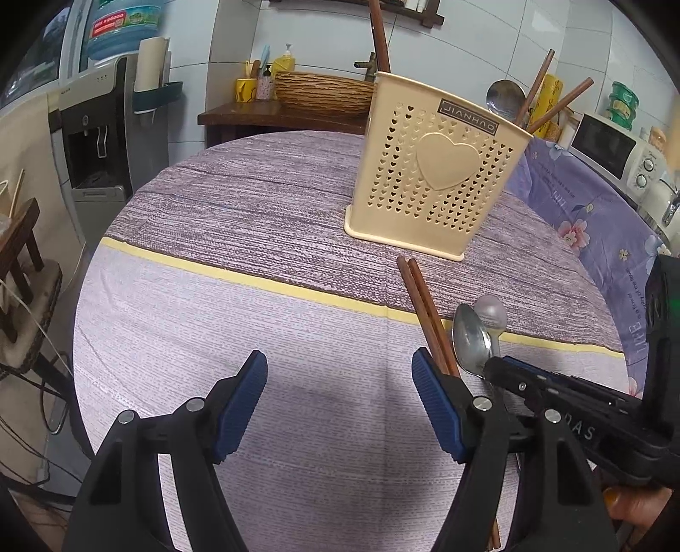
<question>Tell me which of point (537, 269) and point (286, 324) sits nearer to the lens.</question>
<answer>Point (286, 324).</answer>
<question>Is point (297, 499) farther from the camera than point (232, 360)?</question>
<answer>No.</answer>
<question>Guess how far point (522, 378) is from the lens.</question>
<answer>4.7 inches.</answer>
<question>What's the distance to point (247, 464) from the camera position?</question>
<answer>4.0 inches.</answer>
